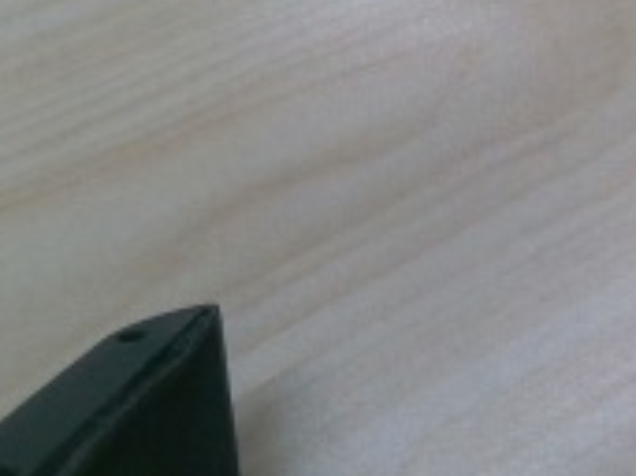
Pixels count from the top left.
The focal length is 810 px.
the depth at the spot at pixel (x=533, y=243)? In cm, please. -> 11 cm
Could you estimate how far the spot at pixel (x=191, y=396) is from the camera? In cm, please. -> 8 cm
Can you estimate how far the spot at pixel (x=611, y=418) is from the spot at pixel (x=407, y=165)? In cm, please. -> 5 cm
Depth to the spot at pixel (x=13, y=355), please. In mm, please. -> 117 mm
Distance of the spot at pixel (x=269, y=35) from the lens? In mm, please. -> 142 mm
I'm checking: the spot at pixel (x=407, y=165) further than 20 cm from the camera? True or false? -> False
